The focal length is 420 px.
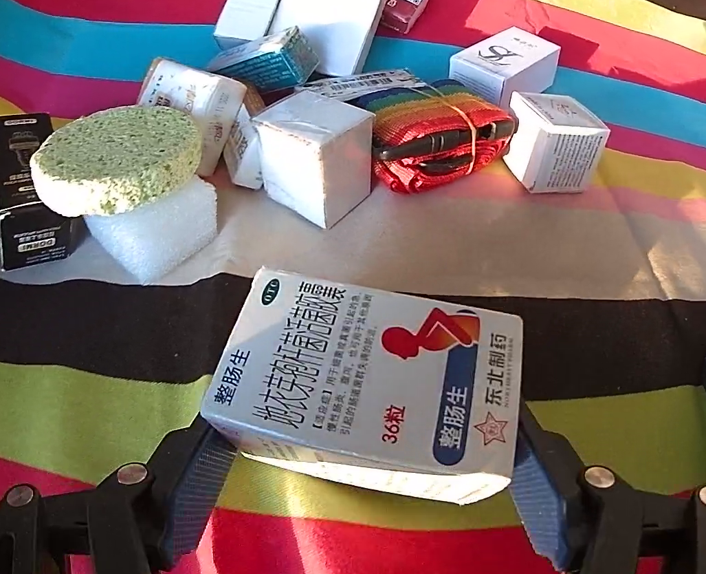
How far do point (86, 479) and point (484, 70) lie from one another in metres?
0.279

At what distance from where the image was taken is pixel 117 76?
24.3 centimetres

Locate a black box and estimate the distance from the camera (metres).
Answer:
[25, 193], 0.139 metres

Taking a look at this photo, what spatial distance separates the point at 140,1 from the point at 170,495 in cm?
35.9

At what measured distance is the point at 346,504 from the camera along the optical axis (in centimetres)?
11.2

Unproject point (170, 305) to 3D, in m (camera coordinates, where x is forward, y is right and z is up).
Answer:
(0.156, -0.071, -0.008)

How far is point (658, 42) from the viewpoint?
11.03 inches

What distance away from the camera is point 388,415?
8.3 centimetres

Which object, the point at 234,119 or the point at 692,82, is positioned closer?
the point at 234,119

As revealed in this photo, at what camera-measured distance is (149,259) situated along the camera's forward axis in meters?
0.156

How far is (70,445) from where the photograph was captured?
11.8 cm

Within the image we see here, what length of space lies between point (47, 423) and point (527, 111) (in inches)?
9.77

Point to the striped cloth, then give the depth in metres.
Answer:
(27,420), 0.122 metres

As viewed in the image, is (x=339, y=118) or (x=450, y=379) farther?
(x=339, y=118)

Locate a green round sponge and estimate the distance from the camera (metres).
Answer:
(117, 160), 0.140 metres

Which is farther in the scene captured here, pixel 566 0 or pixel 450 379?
pixel 566 0

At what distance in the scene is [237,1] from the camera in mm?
224

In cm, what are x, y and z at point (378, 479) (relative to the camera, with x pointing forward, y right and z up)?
(8.8, 0.5, -4.3)

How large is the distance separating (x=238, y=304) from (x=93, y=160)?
0.270 feet

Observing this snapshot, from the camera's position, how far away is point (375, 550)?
0.103 m

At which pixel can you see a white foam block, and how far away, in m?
[159,228], 0.153 m
